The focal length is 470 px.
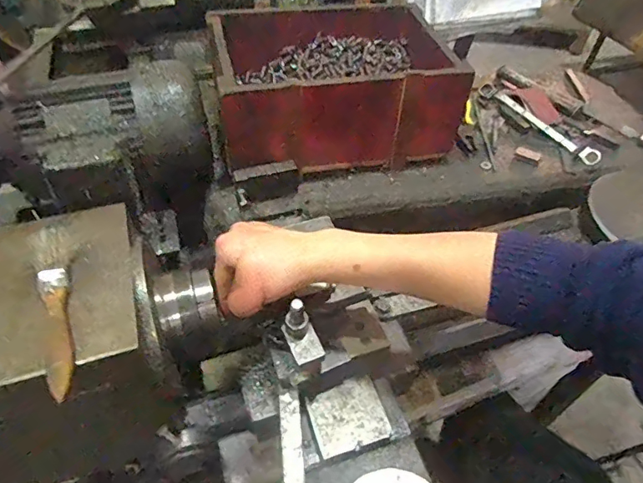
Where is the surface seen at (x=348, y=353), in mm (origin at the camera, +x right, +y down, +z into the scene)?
(26, 108, 463)

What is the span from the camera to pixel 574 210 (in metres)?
0.69

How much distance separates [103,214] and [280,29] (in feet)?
1.74

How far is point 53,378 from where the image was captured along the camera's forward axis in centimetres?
32.5

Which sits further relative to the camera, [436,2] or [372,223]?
[436,2]

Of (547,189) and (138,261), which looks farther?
(547,189)

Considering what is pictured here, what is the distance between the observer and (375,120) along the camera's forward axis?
0.72 meters

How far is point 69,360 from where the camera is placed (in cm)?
33.6

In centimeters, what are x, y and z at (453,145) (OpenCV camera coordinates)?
(22.2, -16.2, 80.1)

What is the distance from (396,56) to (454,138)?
0.17 m

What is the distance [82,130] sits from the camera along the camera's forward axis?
0.64 meters

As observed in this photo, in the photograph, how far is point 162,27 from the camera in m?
1.23

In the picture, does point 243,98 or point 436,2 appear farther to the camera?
point 436,2

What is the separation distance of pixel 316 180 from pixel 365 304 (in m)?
0.30

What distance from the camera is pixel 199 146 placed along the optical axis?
0.69m

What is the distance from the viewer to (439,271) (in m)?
0.37

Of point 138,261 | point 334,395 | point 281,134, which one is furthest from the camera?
point 281,134

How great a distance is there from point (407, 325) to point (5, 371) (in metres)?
0.38

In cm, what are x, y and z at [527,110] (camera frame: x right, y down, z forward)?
(37.4, -23.8, 86.1)

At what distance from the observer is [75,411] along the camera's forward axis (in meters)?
0.64

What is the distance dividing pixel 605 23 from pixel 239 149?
2.26 m

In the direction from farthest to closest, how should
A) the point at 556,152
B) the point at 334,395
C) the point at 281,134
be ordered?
the point at 556,152
the point at 281,134
the point at 334,395

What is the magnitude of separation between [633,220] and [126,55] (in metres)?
1.23
